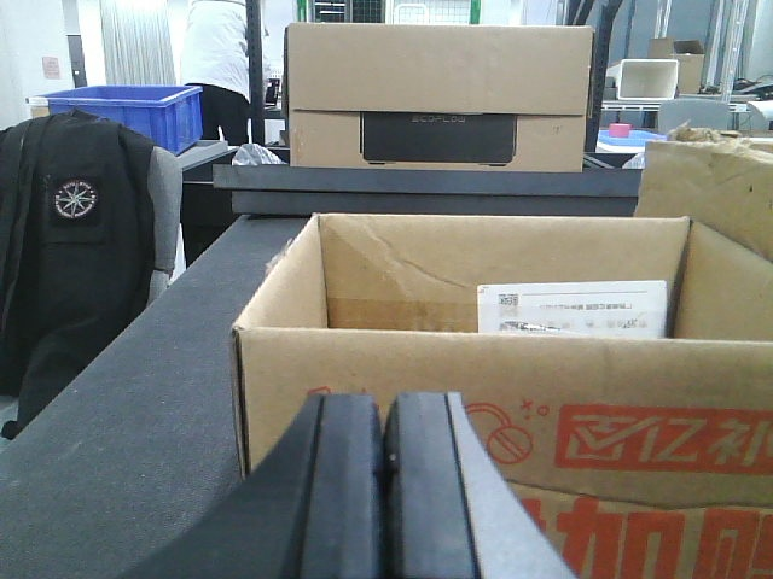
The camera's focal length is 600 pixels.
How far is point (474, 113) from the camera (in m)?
0.931
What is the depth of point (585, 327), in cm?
33.7
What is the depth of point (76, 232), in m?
1.030
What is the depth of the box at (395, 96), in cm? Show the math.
Real size ≈ 46.2 cm
Edge pixels: (287, 95), (585, 99)
Size in pixels = √((585 − 287)² + (99 − 95)²) = 298 px
Distance = focal length × real size ÷ size in pixels = 600 × 46.2 ÷ 298 = 93.0 cm
